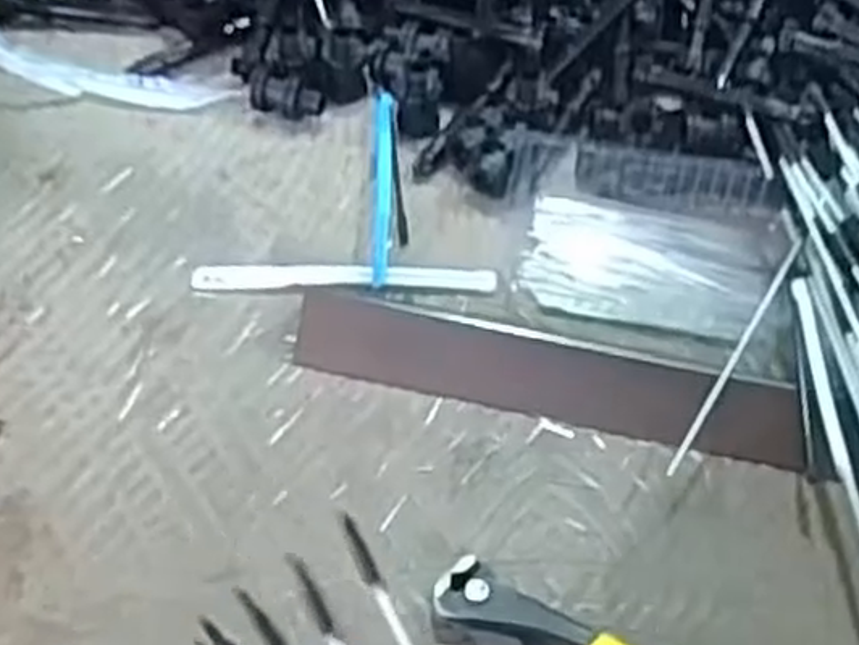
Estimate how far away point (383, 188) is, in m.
0.555
